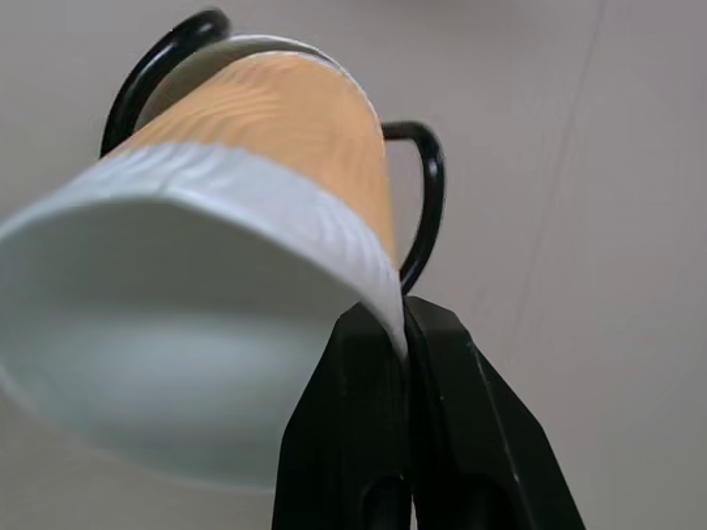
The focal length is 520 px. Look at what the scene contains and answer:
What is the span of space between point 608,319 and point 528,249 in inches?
4.18

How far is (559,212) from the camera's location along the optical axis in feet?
1.143

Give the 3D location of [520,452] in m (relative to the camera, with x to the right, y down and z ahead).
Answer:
(0.020, 0.023, 0.063)

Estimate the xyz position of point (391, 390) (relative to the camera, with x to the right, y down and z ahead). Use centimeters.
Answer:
(0.5, 1.6, 6.7)

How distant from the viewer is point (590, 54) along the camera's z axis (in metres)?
0.330

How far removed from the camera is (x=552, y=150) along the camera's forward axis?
1.093 ft

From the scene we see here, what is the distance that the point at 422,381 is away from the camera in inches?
2.75

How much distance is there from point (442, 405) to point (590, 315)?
36.1 cm

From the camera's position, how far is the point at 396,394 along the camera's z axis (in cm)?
6.7

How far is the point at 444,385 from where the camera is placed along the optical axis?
6.8 cm

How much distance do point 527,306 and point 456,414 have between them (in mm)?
311

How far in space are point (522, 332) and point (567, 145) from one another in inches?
5.05

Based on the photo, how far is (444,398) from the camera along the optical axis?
6.7 cm

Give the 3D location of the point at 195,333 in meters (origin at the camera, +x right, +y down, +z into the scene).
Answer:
(-0.037, 0.016, 0.118)

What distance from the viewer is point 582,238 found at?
36.4 centimetres

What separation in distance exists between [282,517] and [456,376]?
0.092 ft

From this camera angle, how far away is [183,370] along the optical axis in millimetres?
113
